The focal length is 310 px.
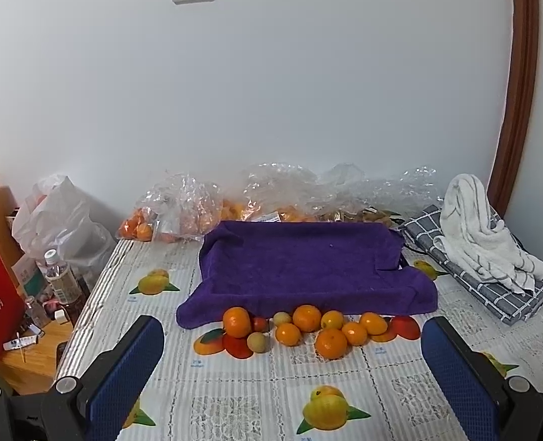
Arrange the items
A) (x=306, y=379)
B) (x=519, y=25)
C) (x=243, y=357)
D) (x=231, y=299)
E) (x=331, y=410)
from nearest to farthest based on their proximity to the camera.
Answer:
(x=331, y=410)
(x=306, y=379)
(x=243, y=357)
(x=231, y=299)
(x=519, y=25)

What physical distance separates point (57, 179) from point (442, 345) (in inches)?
32.54

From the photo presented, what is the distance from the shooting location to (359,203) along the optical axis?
2.081 feet

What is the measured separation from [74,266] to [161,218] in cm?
25.4

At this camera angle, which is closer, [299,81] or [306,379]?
[306,379]

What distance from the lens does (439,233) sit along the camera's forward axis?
0.573m

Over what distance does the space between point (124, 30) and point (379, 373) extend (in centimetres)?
77.8

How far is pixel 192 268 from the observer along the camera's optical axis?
531mm

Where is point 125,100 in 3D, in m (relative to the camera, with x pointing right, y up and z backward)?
(-0.329, 0.267, -0.596)

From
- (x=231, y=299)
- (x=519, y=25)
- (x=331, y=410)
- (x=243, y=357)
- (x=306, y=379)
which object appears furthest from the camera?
(x=519, y=25)

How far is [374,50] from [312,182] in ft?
1.064

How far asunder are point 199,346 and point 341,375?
0.625ft

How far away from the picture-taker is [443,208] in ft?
1.995

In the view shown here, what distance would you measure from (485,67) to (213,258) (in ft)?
2.527

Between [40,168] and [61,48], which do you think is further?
[40,168]

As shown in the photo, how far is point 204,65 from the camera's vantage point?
57.3 centimetres

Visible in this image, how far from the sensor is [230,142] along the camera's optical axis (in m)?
0.657

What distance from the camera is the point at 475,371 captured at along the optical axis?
0.214 feet

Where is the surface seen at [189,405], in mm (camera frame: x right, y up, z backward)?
(-100, -213, -304)

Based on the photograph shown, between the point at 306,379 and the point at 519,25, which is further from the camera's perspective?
the point at 519,25

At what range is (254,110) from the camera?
62.5cm

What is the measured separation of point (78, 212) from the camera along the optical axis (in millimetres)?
584

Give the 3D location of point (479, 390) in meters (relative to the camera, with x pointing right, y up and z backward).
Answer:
(0.056, -0.046, -0.060)
